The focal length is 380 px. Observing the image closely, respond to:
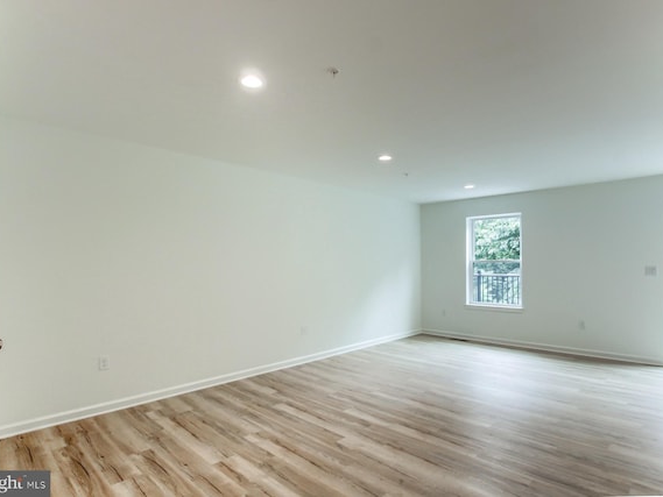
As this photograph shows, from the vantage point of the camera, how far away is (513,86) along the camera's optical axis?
241cm

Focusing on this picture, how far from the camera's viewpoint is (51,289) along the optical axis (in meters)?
3.19

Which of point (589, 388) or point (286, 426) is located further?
point (589, 388)

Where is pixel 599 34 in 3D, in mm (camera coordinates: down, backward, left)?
(-1054, -1838, -1318)

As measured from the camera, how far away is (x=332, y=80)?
2382mm

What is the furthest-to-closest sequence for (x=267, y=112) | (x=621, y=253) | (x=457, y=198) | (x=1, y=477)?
(x=457, y=198) > (x=621, y=253) > (x=267, y=112) > (x=1, y=477)

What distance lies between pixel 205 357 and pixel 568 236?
5221 millimetres

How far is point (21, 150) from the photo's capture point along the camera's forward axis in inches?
121

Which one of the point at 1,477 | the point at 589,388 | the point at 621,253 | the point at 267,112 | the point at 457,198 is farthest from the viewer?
the point at 457,198

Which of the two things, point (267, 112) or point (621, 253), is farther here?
point (621, 253)

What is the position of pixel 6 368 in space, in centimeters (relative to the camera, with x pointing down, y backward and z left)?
(91, -297, 246)

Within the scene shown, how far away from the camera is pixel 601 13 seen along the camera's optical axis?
1686 mm

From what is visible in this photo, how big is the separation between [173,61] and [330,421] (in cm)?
283

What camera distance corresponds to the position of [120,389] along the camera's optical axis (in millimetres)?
3527

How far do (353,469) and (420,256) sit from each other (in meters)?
5.22

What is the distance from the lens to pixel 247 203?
4.55 m

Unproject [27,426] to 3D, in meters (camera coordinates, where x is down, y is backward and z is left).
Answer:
(1.39, -3.04, 2.36)

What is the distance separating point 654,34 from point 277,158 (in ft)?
10.5

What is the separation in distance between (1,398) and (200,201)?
7.50ft

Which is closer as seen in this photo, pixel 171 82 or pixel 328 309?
pixel 171 82

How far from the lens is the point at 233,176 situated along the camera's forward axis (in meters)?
4.40

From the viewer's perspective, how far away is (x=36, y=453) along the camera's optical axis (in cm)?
268

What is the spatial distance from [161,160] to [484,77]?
303cm
